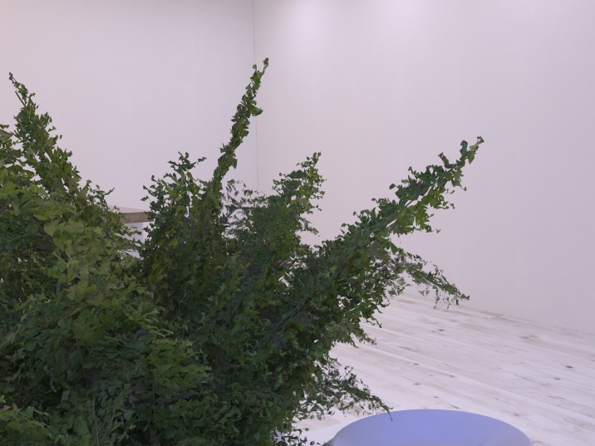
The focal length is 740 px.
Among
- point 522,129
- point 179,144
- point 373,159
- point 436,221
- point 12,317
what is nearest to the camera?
point 12,317

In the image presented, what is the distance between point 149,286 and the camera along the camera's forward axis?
1.69 feet

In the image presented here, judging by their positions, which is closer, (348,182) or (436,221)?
(436,221)

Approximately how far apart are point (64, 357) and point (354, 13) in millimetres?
5800

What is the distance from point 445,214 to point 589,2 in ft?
5.73

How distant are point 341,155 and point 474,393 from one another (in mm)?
3243

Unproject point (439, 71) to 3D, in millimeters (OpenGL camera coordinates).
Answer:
(1002, 1076, -5134)

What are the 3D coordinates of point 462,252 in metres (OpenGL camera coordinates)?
(1.15, -0.20, -5.07)

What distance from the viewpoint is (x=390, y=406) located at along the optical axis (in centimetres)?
314

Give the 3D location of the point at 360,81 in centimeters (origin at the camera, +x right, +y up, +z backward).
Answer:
(51, 114, -592)

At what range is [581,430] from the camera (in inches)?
110

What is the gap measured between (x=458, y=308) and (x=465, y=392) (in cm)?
179

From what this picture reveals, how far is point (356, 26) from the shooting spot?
19.4ft

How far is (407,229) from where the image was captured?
0.51 m

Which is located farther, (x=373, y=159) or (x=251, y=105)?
(x=373, y=159)

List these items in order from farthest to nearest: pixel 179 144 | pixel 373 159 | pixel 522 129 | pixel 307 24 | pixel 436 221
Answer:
pixel 179 144
pixel 307 24
pixel 373 159
pixel 436 221
pixel 522 129

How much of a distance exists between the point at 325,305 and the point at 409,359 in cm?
343

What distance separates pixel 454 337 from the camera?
4.26 meters

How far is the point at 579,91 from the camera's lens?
417cm

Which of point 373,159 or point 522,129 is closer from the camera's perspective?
point 522,129

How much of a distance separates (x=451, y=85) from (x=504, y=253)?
48.1 inches

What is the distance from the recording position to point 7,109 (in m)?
6.17

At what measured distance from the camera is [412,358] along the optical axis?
386 cm
